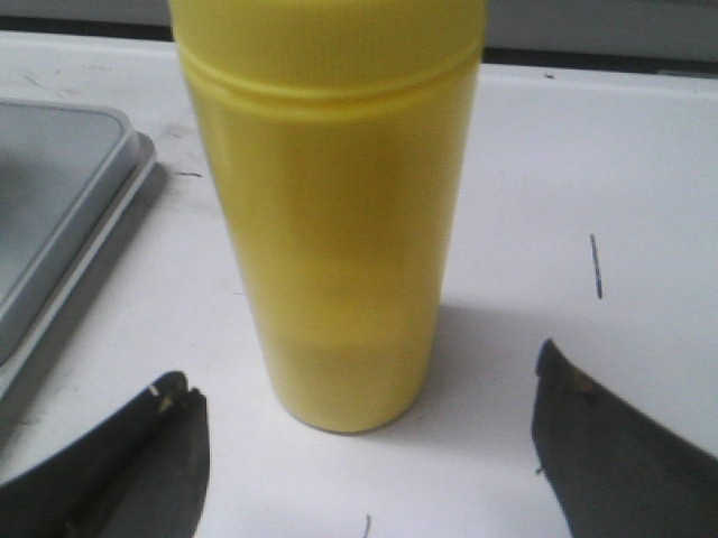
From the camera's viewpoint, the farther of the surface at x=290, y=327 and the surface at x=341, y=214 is the surface at x=290, y=327.
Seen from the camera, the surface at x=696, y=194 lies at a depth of 0.280m.
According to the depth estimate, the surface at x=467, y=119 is 0.123m from the camera.
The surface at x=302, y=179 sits 0.109m from the camera.
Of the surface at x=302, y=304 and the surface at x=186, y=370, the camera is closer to the surface at x=302, y=304.
